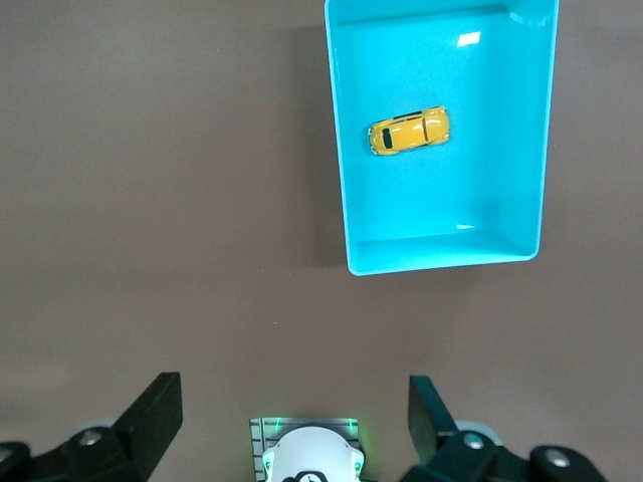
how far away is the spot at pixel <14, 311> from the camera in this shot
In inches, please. 25.2 inches
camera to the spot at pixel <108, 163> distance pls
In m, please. 0.560 metres
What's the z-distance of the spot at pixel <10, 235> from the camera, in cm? 59.8 centimetres
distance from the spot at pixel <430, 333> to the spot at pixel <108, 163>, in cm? 56.3 centimetres
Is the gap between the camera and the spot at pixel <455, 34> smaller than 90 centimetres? yes
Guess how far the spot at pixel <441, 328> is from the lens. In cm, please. 63.9 centimetres
